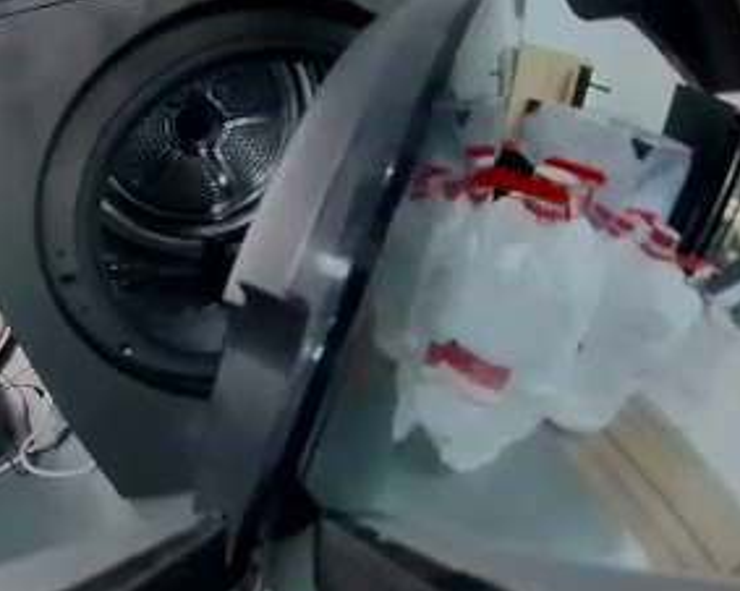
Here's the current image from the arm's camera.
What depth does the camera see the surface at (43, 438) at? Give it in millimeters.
Roughly 569 mm.

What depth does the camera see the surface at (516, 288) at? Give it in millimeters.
Roughly 560 mm.

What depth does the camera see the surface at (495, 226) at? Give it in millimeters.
Roughly 538 mm.

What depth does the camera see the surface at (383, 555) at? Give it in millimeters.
Roughly 81 mm.

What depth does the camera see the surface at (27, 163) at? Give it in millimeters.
Roughly 223 mm.

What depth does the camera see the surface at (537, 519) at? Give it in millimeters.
Roughly 720 mm.

